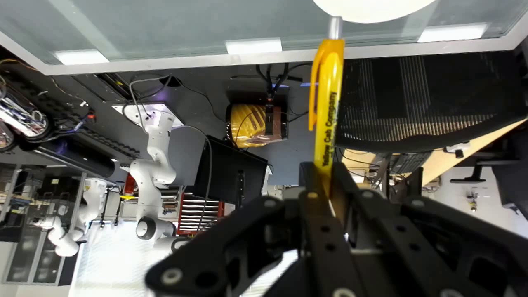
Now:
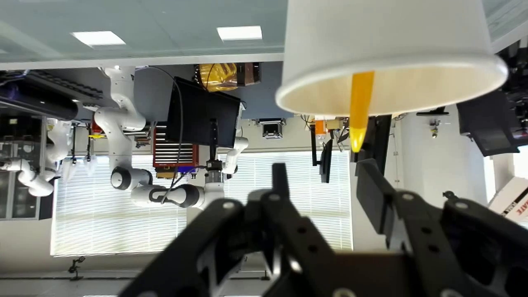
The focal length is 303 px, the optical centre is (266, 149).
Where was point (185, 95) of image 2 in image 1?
[215, 152]
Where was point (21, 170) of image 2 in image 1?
[53, 227]
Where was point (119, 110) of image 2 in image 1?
[153, 162]
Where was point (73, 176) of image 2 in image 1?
[98, 241]
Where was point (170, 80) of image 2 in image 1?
[202, 140]
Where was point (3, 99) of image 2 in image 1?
[52, 153]
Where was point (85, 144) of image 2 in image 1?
[115, 208]
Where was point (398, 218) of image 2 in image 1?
on the gripper
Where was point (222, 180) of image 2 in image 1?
hidden
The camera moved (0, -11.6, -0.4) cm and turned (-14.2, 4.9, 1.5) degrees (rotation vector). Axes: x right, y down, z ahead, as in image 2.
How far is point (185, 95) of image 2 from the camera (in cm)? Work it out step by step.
Same point in image 1: (215, 152)
Lens distortion: small
Corrected for the turn = (215, 152) rotated by (14.2, -4.9, -1.5) degrees = (185, 77)
Disparity in y = 77 - 95 = -18 px
Pixels from centre = 77 - 149 = -72 px
Depth = (focal length · move down - pixels from centre · move ahead) / disparity = (303 · (-11.6) - (-72) · (-0.4)) / (-18) = (-3514.8 - 28.8) / (-18) = -3543.6 / (-18) = 196.9 cm
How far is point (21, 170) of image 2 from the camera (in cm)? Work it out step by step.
Same point in image 1: (53, 227)
Lens distortion: small
Corrected for the turn = (53, 227) rotated by (14.2, -4.9, -1.5) degrees = (22, 159)
Disparity in y = 159 - 170 = -11 px
Pixels from centre = 159 - 149 = 10 px
Depth = (focal length · move down - pixels from centre · move ahead) / disparity = (303 · (-11.6) - 10 · (-0.4)) / (-11) = (-3514.8 - (-4)) / (-11) = -3510.8 / (-11) = 319.2 cm
